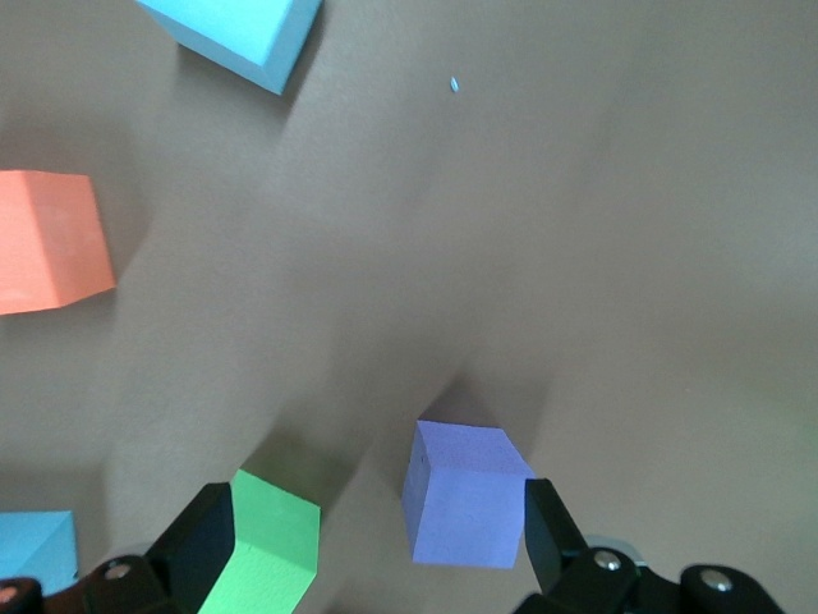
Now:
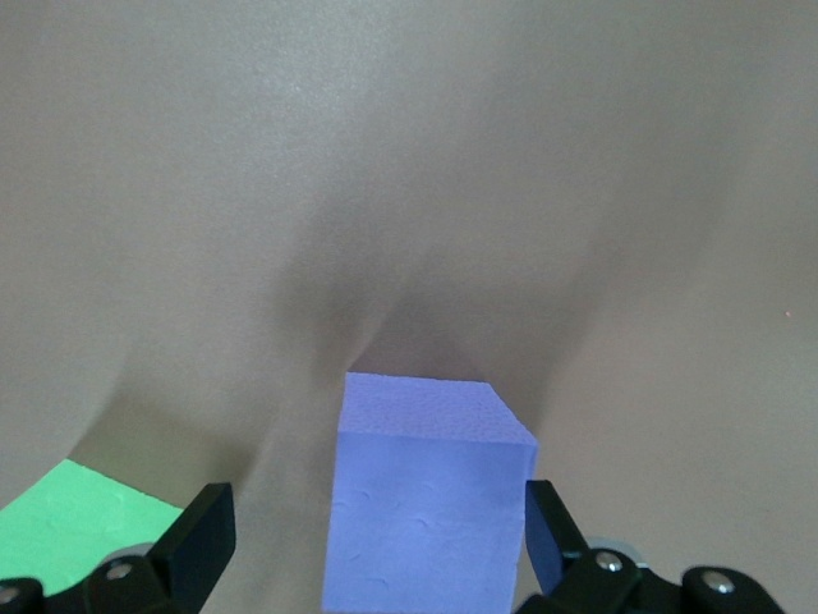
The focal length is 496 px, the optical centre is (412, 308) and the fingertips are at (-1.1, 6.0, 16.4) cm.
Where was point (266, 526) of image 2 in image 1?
[363, 513]
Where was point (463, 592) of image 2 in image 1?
[488, 554]
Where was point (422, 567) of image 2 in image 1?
[468, 540]
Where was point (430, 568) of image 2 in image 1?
[472, 541]
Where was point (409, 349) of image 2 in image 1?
[454, 406]
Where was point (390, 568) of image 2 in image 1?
[451, 540]
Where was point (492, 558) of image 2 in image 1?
[505, 536]
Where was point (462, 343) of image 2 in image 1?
[487, 403]
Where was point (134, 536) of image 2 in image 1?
[290, 518]
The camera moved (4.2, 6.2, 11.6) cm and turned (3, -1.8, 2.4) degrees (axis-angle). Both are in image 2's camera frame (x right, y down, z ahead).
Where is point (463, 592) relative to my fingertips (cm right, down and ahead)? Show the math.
In image 1: (488, 554)
Lens distortion: small
Corrected for the turn = (488, 554) rotated by (-3, 1.8, -2.4) degrees = (518, 585)
Parallax in x = 518 - 463 = 55 px
Pixels from centre = 518 - 412 = 106 px
Depth = (focal length * move right - pixels from centre * move ahead) / parallax = (496 * 4.2 - 106 * 11.6) / 55 = (2083.2 - 1229.6) / 55 = 853.6 / 55 = 15.5 cm
Right of the camera = (x - centre x) * depth / focal length = (463 - 412) * 15.5 / 496 = 1.6 cm
Down from the camera = (y - centre y) * depth / focal length = (592 - 308) * 15.5 / 496 = 8.9 cm
Offset = (right, down, depth) - fingertips = (1.6, 8.9, 15.5) - (-1.1, 6.0, 16.4) = (2.7, 2.9, -0.9) cm
Between the fingers? no
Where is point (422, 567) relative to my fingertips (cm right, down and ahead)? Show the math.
In image 1: (468, 540)
Lens distortion: small
Corrected for the turn = (468, 540) rotated by (-3, 1.8, -2.4) degrees = (496, 571)
Parallax in x = 496 - 422 = 74 px
Pixels from centre = 496 - 412 = 84 px
Depth = (focal length * move right - pixels from centre * move ahead) / parallax = (496 * 4.2 - 84 * 11.6) / 74 = (2083.2 - 974.4) / 74 = 1108.8 / 74 = 15.0 cm
Right of the camera = (x - centre x) * depth / focal length = (422 - 412) * 15.0 / 496 = 0.3 cm
Down from the camera = (y - centre y) * depth / focal length = (567 - 308) * 15.0 / 496 = 7.8 cm
Offset = (right, down, depth) - fingertips = (0.3, 7.8, 15.0) - (-1.1, 6.0, 16.4) = (1.4, 1.8, -1.4) cm
Between the fingers? maybe
